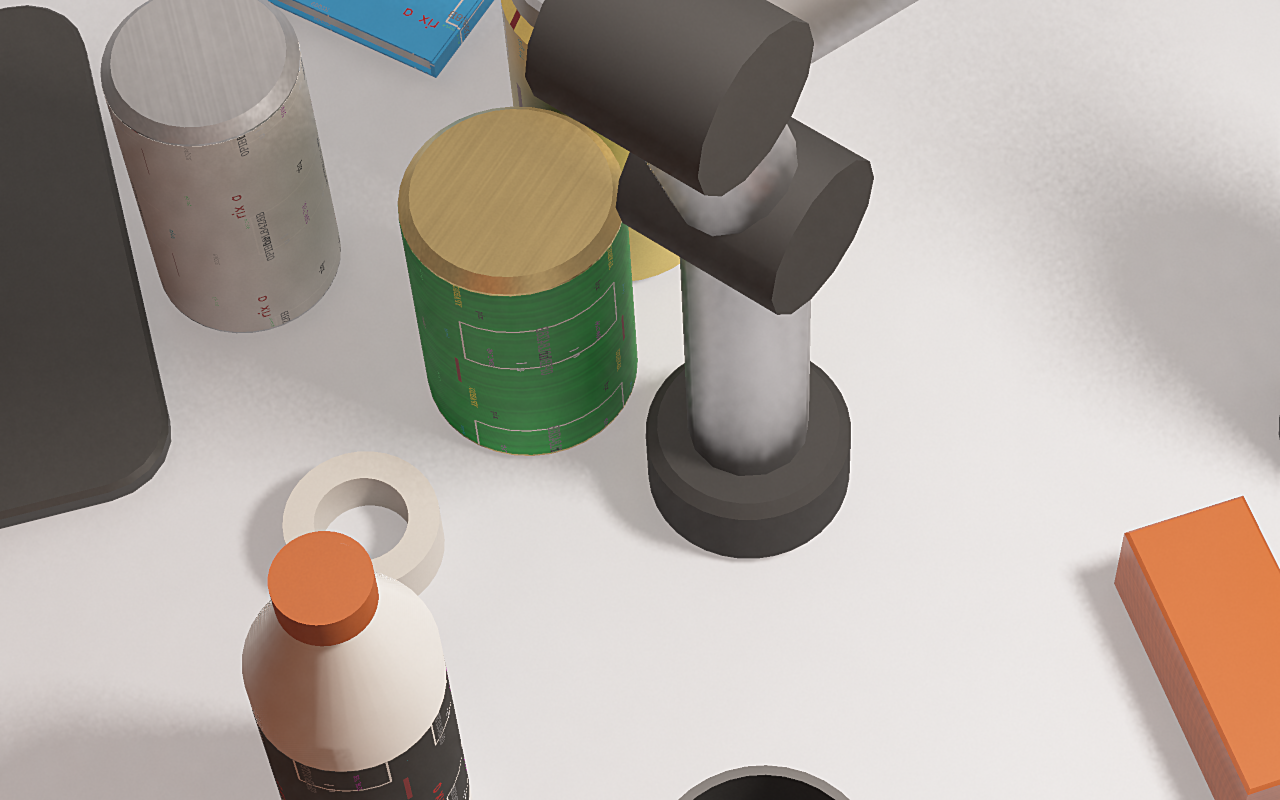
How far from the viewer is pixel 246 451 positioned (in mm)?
1095

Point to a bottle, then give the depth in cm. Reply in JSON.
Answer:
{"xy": [350, 681], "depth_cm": 89.8}

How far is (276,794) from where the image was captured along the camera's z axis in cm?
102.7

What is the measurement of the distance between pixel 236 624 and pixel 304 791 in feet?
0.418

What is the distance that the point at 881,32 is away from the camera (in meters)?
1.179

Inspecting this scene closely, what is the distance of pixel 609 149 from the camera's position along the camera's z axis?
1025 millimetres

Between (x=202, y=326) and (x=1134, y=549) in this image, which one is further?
(x=202, y=326)

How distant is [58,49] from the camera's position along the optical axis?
1.177 m

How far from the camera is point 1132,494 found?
107.3cm

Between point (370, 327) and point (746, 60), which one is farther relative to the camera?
point (370, 327)

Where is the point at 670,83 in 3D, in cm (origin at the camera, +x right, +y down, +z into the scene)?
(0.8, -8.2, 81.0)

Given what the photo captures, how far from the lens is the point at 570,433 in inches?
42.42

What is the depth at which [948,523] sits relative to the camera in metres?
1.070

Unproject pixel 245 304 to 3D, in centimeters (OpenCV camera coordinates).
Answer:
(-13.8, -3.3, 109.9)

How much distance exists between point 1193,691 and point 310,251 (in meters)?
0.339

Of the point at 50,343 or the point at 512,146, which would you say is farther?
the point at 50,343

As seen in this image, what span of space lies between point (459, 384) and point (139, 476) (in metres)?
0.118

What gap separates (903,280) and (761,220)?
0.223 m
